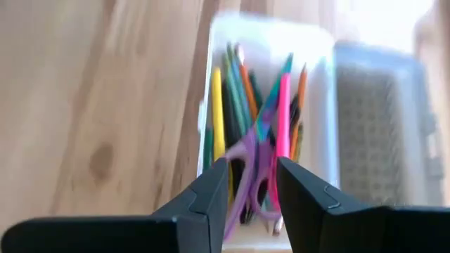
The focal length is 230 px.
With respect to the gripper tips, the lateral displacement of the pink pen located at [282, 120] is 4.0 centimetres right.
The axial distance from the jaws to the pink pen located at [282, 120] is 10.8 centimetres.
